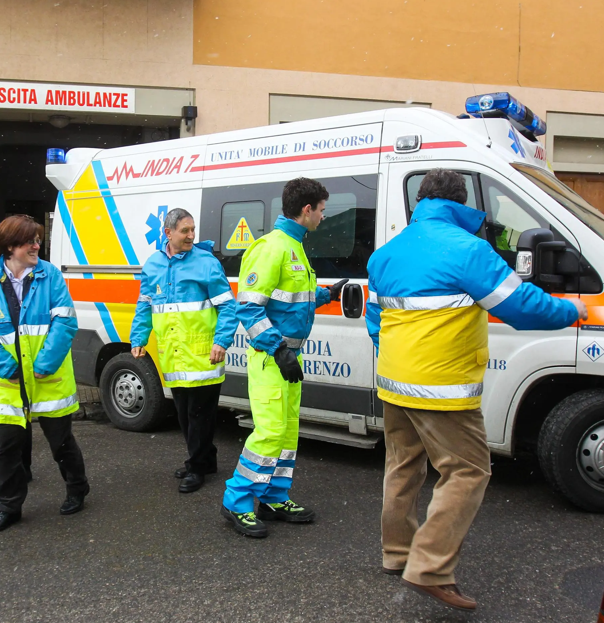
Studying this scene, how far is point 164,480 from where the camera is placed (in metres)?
4.74

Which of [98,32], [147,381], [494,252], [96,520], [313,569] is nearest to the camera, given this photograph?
[494,252]

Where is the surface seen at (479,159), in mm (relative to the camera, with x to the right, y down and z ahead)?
(1096, -937, 4216)

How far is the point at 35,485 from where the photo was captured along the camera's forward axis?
4.67 m

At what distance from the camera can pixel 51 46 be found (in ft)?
32.2

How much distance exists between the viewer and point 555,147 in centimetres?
1094

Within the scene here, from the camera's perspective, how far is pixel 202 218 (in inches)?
218

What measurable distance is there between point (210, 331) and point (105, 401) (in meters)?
2.31

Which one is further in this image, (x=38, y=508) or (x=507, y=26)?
(x=507, y=26)

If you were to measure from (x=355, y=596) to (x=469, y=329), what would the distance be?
4.26ft

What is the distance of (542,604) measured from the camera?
9.79ft

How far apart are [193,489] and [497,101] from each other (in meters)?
3.31

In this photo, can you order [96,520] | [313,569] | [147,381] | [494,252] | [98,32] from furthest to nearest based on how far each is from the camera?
[98,32]
[147,381]
[96,520]
[313,569]
[494,252]

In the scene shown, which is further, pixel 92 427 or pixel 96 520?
pixel 92 427

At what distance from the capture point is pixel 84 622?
2863 mm

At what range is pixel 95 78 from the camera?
993 centimetres

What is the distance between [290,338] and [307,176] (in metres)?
1.68

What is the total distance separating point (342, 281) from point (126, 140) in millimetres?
8025

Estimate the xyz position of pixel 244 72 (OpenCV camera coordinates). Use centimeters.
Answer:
(-86, -356, 1020)

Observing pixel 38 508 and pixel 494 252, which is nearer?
pixel 494 252

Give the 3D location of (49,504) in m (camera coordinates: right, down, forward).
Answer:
(-1.58, 1.21, 4.30)

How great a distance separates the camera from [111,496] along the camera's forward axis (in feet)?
14.6

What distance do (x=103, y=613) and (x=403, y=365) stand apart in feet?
5.45
